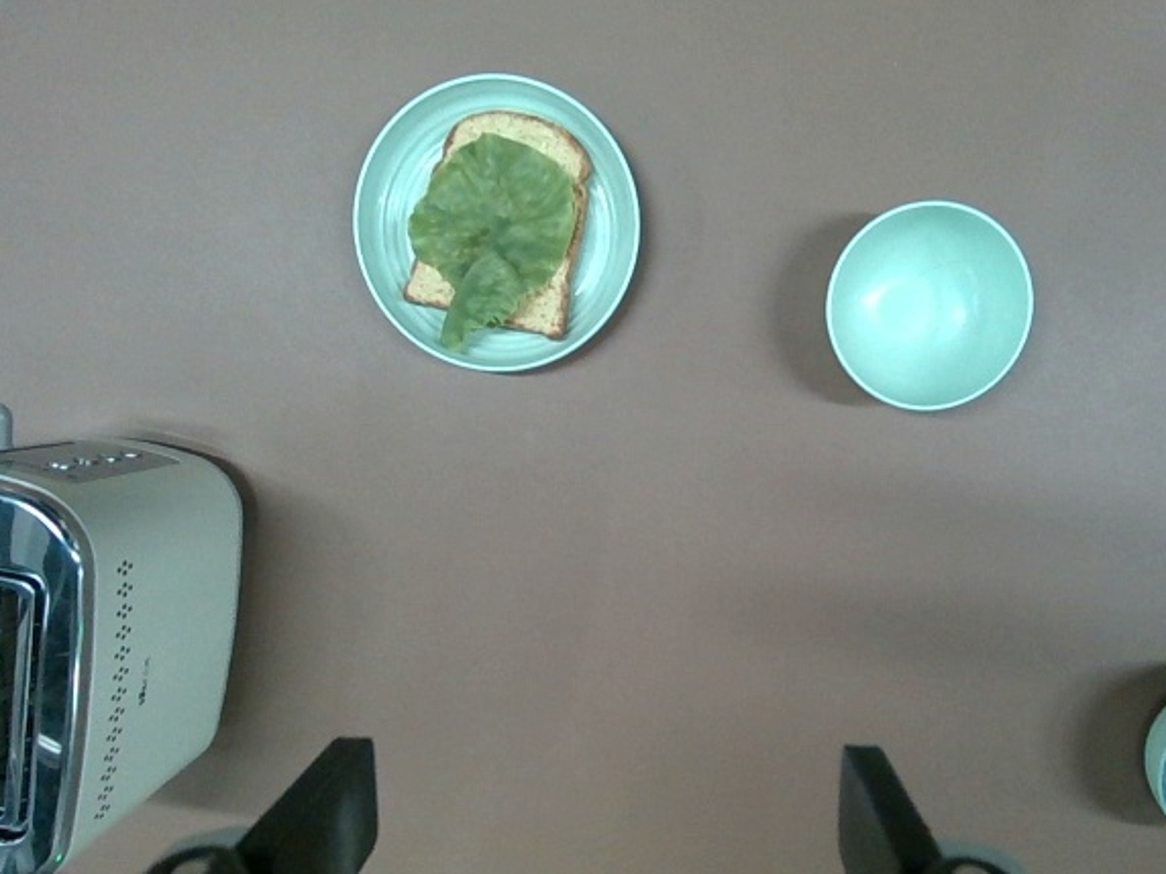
(1) Quick one: is the mint-green bowl at (930, 288) under 3 inches wide?
Solution: No
(2) What distance separates the mint-green bowl at (930, 288) from the camera?
Solution: 21.9 inches
